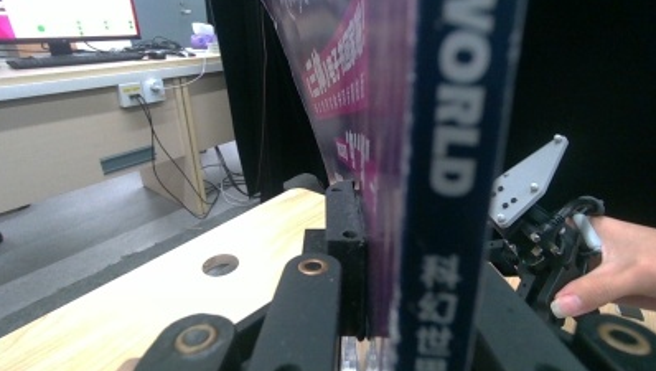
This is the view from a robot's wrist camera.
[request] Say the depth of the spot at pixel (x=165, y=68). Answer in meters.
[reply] 1.454 meters
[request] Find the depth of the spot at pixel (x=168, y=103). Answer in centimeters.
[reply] 151.3 centimeters
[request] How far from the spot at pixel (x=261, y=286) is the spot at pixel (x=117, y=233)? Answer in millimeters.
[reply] 1484 millimeters
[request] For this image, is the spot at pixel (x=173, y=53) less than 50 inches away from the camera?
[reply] No
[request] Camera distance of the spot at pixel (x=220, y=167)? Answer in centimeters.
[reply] 207.7 centimeters
